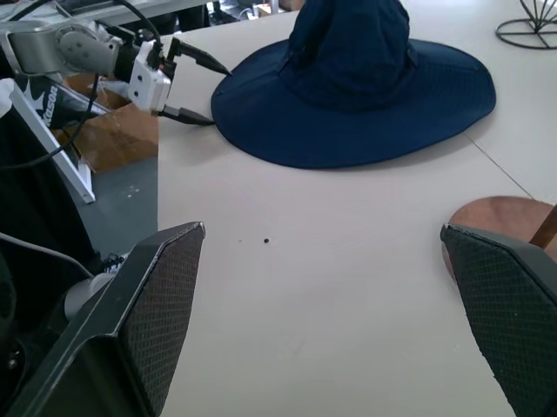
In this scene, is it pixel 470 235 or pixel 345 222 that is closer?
pixel 470 235

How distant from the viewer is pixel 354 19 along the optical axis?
43.2 centimetres

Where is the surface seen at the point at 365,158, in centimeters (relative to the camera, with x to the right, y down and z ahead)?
(10.7, -5.9, 40.9)

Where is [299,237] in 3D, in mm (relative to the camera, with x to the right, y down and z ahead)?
(25, 29, 343)

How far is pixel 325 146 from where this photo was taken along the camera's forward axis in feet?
1.412

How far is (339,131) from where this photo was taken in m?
0.446

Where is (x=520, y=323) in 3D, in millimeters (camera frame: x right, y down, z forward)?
(50, 23, 69)

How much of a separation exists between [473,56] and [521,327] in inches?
23.97

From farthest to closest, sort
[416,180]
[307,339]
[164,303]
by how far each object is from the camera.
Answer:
[416,180]
[307,339]
[164,303]

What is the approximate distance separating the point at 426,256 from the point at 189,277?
0.280 m

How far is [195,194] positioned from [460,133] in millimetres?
334

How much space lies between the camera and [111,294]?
2.49 inches

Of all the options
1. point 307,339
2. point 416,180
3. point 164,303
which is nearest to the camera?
point 164,303

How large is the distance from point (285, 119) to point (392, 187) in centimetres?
17.8

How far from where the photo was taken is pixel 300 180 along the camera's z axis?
399 millimetres

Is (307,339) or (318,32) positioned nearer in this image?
(307,339)

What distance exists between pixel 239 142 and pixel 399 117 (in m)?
0.213

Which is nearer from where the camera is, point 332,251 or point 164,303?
point 164,303

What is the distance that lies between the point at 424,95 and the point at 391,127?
93mm

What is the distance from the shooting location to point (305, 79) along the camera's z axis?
1.613 ft

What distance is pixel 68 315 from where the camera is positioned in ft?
1.430

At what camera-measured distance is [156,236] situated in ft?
0.272

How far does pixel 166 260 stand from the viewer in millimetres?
73
